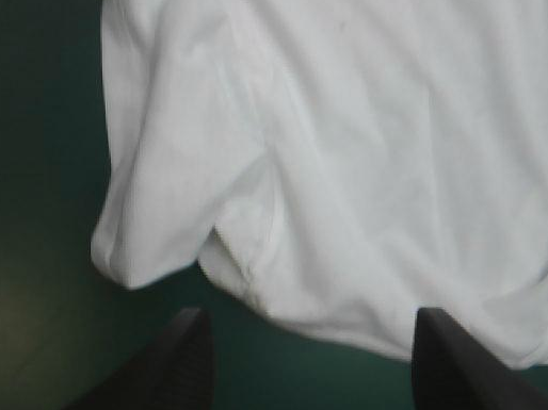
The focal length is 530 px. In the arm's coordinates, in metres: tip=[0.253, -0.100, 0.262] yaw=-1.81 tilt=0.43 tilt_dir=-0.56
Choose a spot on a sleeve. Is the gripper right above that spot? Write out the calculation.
Sleeve: pixel (156, 212)
Spot straight below the gripper: (273, 281)
Gap right in the image ≈ -0.057 m
Gap up in the image ≈ 0.036 m
Image right, in the arm's axes = (cos(yaw), sin(yaw)) = (cos(-1.81), sin(-1.81)) = (-0.237, -0.972)
Image up, in the arm's axes = (-sin(yaw), cos(yaw)) = (0.972, -0.237)
Move = gap right × image right + gap up × image up = -0.057 × (-0.237, -0.972) + 0.036 × (0.972, -0.237) = (0.049, 0.047) m
New position = tip + move = (0.253, -0.100) + (0.049, 0.047) = (0.302, -0.053) m
Distance to move = √(0.049² + 0.047²) = 0.068 m
Lined up (within 0.02 m)? 0.068 ≥ 0.02, so no
